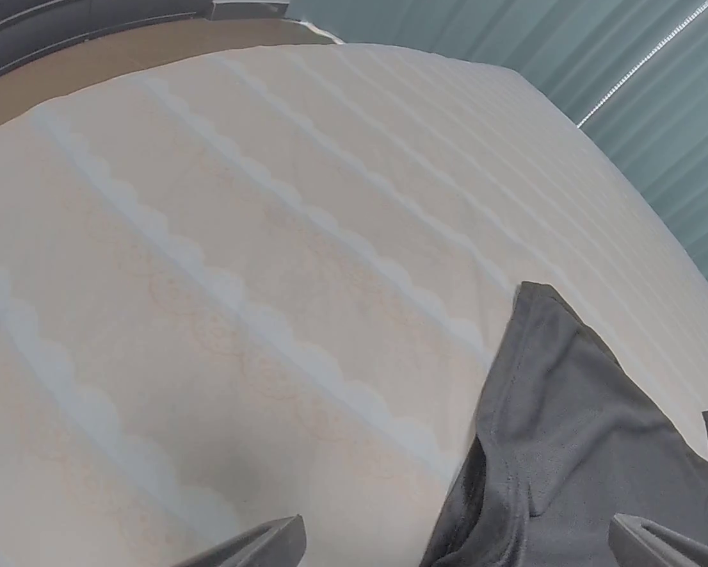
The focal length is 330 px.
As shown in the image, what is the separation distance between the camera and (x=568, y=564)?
11.4 cm

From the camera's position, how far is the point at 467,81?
1.971ft

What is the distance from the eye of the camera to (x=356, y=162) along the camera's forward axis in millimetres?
272

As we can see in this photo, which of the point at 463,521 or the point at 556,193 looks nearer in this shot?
the point at 463,521

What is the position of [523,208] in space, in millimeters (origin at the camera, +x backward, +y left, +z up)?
(-348, -186, 93)

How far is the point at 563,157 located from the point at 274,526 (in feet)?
2.445

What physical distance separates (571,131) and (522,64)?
59.3 centimetres

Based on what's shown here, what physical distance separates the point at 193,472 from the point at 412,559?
9.7 cm

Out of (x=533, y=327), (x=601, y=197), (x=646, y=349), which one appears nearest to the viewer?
(x=533, y=327)

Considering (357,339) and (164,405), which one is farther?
(357,339)

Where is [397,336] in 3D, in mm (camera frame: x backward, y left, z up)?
(-180, -23, -28)

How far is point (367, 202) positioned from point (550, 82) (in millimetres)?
1436

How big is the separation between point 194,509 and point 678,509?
364mm

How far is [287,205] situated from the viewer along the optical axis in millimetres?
213

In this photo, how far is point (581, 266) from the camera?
0.325 meters

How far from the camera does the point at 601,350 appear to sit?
22.4 cm

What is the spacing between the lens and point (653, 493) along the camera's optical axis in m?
0.158

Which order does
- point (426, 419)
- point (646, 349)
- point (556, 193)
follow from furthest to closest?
point (556, 193), point (646, 349), point (426, 419)

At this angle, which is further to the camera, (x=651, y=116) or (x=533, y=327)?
(x=651, y=116)

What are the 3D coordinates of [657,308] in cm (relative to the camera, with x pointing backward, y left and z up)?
(-37.4, -45.8, -1.4)

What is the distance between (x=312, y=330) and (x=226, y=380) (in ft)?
0.155

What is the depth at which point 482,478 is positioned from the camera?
5.28 inches

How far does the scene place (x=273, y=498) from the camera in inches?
4.47
